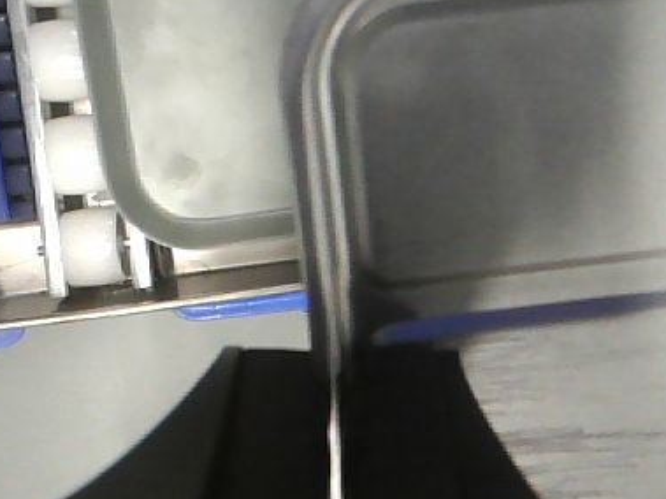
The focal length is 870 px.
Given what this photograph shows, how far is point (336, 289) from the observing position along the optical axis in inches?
4.57

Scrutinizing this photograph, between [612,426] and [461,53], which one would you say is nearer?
[461,53]

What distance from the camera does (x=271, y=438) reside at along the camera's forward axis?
0.314 feet

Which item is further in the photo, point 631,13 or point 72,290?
point 72,290

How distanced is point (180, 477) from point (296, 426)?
0.063ft

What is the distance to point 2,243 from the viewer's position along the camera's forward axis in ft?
1.09

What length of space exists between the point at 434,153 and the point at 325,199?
1.6 cm

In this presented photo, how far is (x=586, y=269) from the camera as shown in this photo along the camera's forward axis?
0.433ft

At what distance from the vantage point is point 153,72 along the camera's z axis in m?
0.30

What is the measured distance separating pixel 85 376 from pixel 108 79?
0.77 meters

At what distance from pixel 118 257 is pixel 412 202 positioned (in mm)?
230

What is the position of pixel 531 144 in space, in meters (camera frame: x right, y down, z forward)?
(0.027, -0.014, 0.118)

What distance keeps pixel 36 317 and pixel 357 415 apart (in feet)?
0.82

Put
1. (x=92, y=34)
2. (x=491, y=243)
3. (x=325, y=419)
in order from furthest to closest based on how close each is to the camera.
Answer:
(x=92, y=34) > (x=491, y=243) > (x=325, y=419)

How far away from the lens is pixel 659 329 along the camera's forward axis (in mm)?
136

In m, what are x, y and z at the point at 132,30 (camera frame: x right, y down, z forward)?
(-0.071, -0.077, 0.303)

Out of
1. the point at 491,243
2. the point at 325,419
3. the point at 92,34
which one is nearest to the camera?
the point at 325,419

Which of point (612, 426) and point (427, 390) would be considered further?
point (612, 426)

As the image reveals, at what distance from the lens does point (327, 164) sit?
114mm

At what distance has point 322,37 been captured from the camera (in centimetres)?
10.9

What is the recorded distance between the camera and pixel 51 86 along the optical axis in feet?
1.04

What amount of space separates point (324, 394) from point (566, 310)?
0.05 meters

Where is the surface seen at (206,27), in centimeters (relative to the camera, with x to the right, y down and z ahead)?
(-4.5, -7.9, 30.5)
